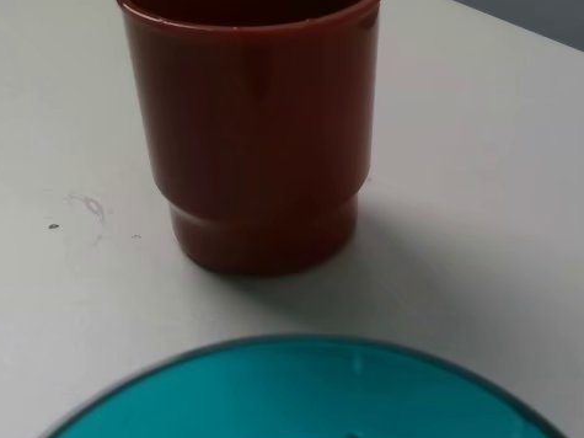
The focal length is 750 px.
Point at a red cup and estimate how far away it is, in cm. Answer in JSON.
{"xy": [251, 119], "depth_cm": 21.3}
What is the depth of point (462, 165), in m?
0.314
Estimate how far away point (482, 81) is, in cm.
36.9
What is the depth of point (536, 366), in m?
0.228
